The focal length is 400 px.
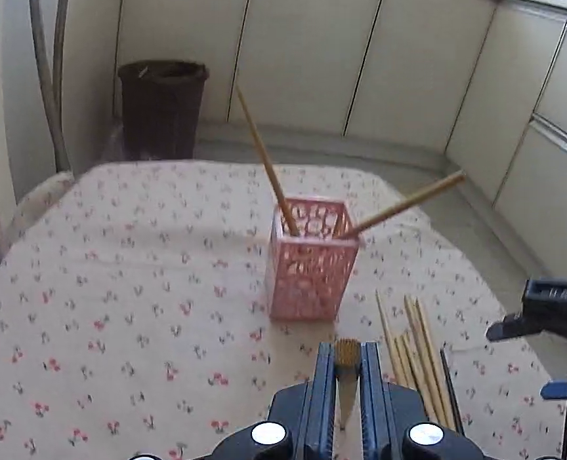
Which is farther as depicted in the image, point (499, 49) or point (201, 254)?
point (499, 49)

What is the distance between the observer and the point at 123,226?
0.479 m

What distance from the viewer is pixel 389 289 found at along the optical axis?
1.488 ft

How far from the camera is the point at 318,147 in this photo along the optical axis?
55.57 inches

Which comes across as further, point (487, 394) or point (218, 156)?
point (218, 156)

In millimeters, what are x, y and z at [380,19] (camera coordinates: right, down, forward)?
(285, -681, 1145)

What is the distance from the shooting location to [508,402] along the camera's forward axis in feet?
1.080

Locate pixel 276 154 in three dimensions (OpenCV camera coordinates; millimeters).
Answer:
(-27, -253, 1354)

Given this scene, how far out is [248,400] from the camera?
1.022ft

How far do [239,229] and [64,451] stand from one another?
1.066ft

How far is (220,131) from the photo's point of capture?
1.343 m

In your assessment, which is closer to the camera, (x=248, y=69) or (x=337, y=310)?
(x=337, y=310)

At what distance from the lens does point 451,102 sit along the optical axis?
4.333 feet

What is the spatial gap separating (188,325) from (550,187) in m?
0.950

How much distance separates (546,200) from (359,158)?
69.8 centimetres

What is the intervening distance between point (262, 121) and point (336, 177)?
29.29 inches

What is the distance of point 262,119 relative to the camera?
1.331m
